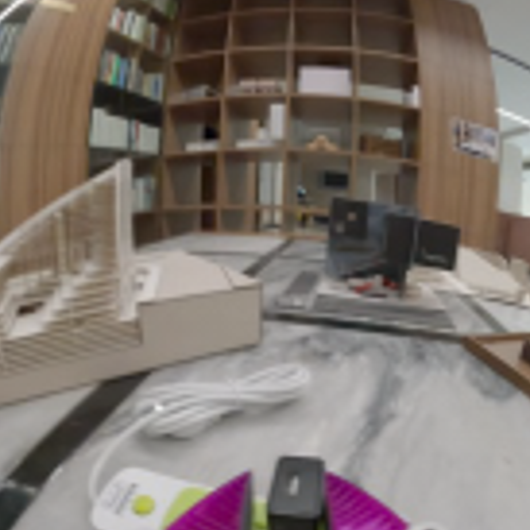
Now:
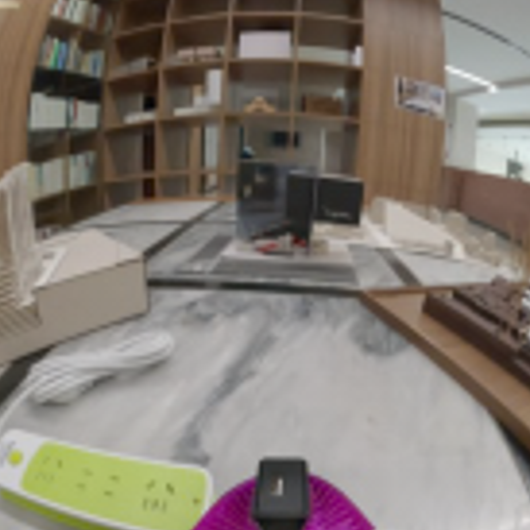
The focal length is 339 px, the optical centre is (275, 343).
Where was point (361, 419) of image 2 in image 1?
[500, 460]
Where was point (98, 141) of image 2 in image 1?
[159, 167]
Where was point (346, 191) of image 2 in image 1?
[443, 234]
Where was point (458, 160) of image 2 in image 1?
[505, 204]
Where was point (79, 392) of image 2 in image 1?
[205, 426]
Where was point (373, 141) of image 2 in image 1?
[432, 184]
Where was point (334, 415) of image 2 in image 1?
[478, 457]
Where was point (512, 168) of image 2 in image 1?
out of view
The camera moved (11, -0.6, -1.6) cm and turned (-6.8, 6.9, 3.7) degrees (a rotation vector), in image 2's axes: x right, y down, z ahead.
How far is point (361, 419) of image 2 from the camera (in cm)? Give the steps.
Match in image 1: (500, 460)
Lens distortion: too large to triangulate
Estimated depth ≈ 31.3 cm
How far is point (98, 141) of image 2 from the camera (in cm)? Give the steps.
Match in image 1: (159, 167)
Lens distortion: too large to triangulate
Estimated depth ≈ 229.2 cm
